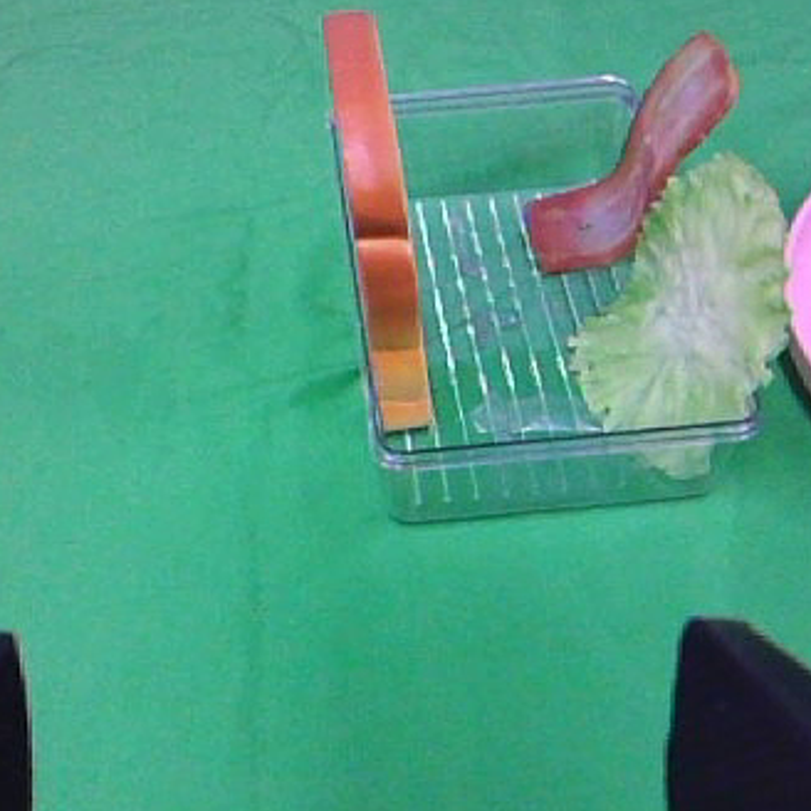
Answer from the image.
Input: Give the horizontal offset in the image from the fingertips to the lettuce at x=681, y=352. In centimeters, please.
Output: right by 13.2 centimeters
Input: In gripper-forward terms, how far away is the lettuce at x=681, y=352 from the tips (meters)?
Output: approximately 0.332 meters
